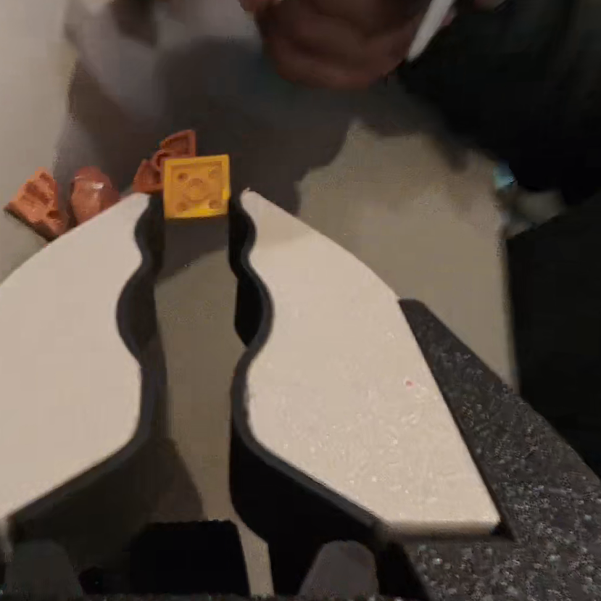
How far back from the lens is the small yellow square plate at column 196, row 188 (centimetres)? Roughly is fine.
In this image, the depth of the small yellow square plate at column 196, row 188 is roughly 14 centimetres.
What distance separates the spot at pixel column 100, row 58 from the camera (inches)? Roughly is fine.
Measured from the camera, the spot at pixel column 100, row 58 is 7 inches away.
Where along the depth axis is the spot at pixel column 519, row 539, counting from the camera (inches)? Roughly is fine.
Along the camera's viewing axis, the spot at pixel column 519, row 539 is 3 inches out.
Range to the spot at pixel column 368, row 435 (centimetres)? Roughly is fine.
The spot at pixel column 368, row 435 appears at a camera distance of 8 centimetres.
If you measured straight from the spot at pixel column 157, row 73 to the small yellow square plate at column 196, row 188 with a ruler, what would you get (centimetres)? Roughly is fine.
Straight-line distance, the spot at pixel column 157, row 73 to the small yellow square plate at column 196, row 188: 9 centimetres.
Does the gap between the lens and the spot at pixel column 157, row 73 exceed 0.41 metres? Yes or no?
No.
